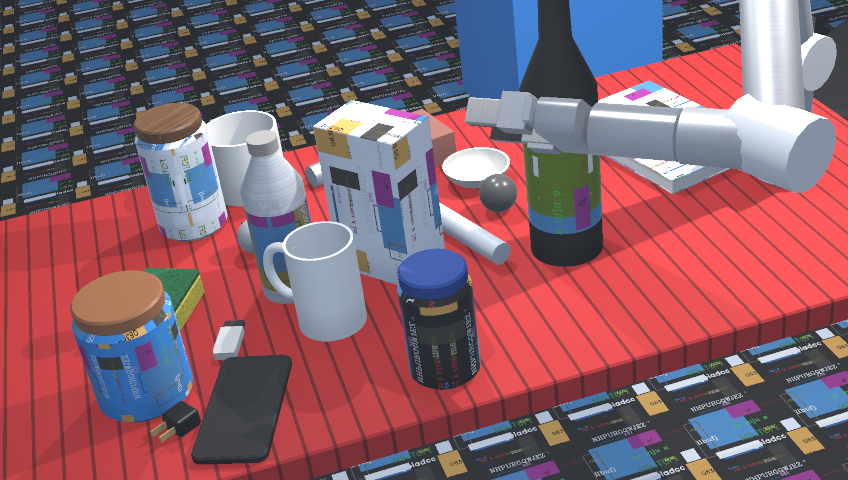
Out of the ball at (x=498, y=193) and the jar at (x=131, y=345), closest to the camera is the jar.
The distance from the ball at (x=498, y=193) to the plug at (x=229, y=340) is 33.8 cm.
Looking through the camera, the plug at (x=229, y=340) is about 114.5 cm away.
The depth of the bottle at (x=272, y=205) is 113.9 cm.
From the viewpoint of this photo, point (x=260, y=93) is 336.3 cm away.
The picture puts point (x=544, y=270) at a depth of 120.1 cm.
